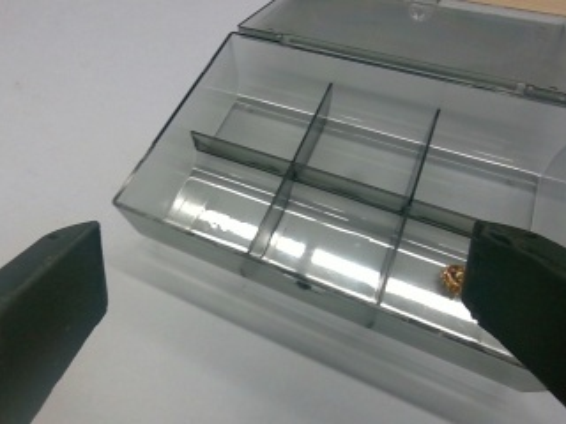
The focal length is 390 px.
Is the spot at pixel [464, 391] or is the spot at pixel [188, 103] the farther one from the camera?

The spot at pixel [188, 103].

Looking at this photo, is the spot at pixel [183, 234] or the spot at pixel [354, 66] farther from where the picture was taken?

The spot at pixel [354, 66].

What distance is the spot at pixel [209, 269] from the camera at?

~19.4cm.

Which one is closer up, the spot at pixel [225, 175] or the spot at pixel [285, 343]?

The spot at pixel [285, 343].

